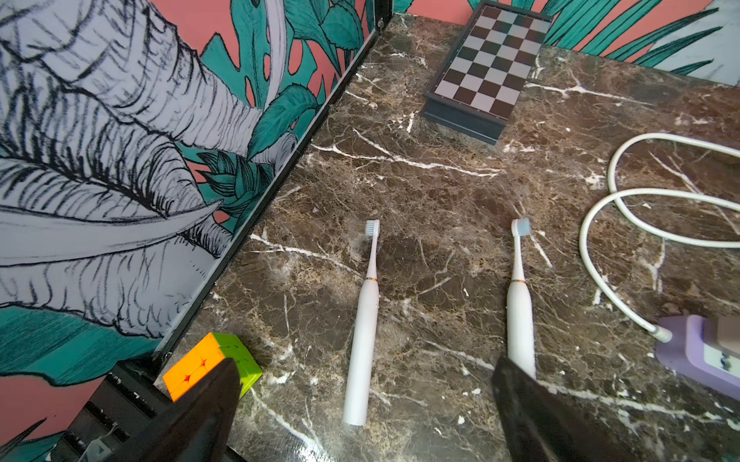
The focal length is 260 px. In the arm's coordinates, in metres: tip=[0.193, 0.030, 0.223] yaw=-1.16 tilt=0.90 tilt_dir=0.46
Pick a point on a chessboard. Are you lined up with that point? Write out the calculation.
Chessboard: pixel (479, 82)
Where the gripper would land, going straight down: (374, 358)
Offset right in the image ≈ 0.166 m
Offset up in the image ≈ 0.351 m
Image right, in the arm's axes = (cos(yaw), sin(yaw)) = (cos(-1.16), sin(-1.16)) = (0.399, -0.917)
Image up, in the arm's axes = (-sin(yaw), cos(yaw)) = (0.917, 0.399)
Move = offset right × image right + offset up × image up = 0.166 × (0.399, -0.917) + 0.351 × (0.917, 0.399) = (0.388, -0.012) m
New position = tip + move = (0.193, 0.030) + (0.388, -0.012) = (0.581, 0.018) m
Distance to move = √(0.388² + (-0.012)²) = 0.388 m
Lined up (within 0.02 m)? 0.388 ≥ 0.02, so no
